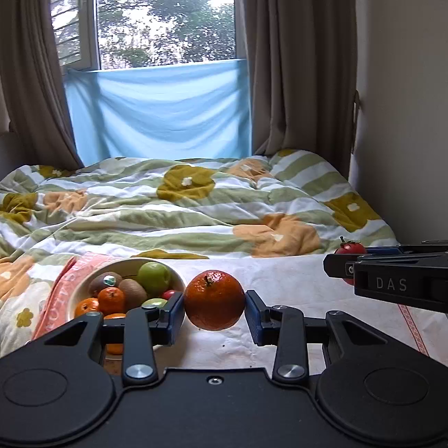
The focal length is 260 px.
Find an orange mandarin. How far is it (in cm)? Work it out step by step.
Location: (214, 299)
Opposite edges: (184, 300), (245, 300)
Span in the image = 245 - 184 = 61 px
True span: about 3.4 cm
Depth = focal length * true span / span in the image = 260 * 3.4 / 61 = 14.5 cm
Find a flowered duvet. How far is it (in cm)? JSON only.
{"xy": [168, 203], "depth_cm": 98.8}
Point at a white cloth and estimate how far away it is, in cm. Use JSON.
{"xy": [305, 289], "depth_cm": 41.2}
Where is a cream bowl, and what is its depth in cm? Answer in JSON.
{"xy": [178, 280], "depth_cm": 40.1}
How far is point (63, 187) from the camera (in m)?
1.125
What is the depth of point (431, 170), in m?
0.704
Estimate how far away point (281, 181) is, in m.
1.174
